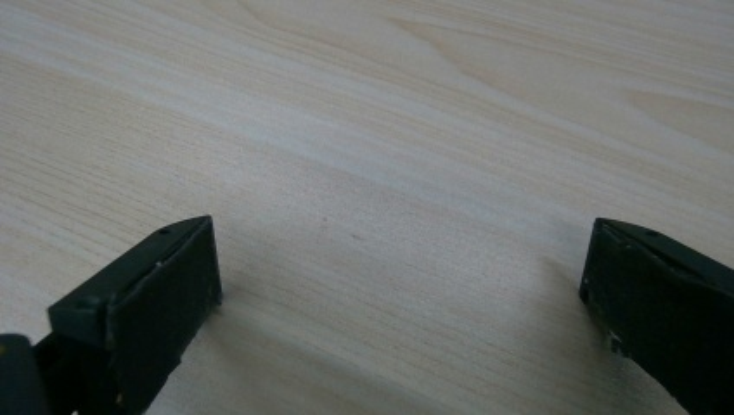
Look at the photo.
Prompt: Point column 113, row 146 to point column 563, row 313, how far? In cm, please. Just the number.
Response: 14.0

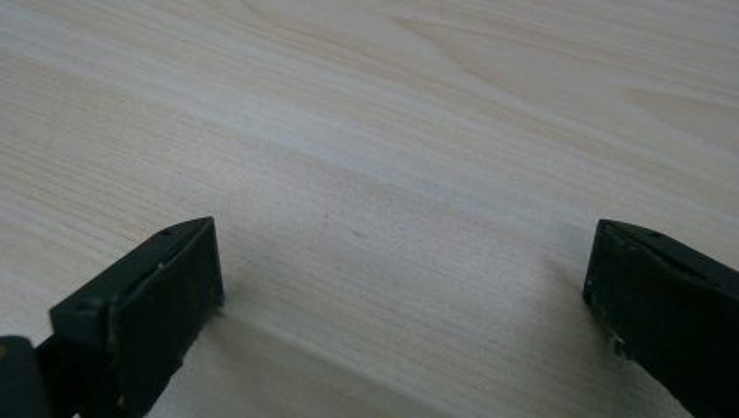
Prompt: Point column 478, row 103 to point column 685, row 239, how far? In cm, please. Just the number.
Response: 7.1

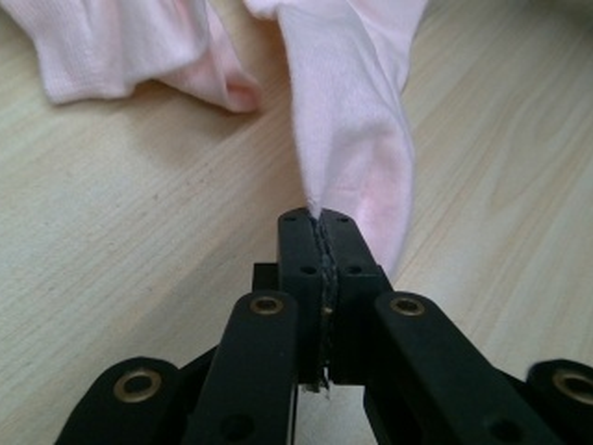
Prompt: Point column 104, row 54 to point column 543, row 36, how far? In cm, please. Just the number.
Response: 21.7

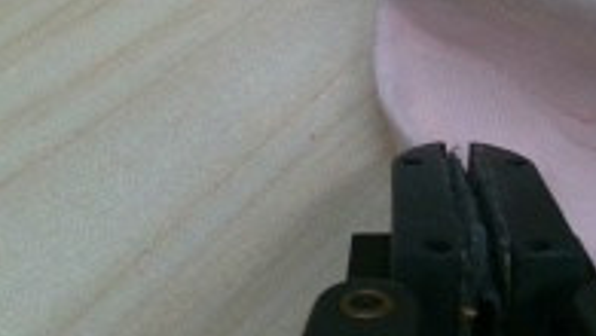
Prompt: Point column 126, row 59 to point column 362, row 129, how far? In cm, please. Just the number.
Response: 4.4

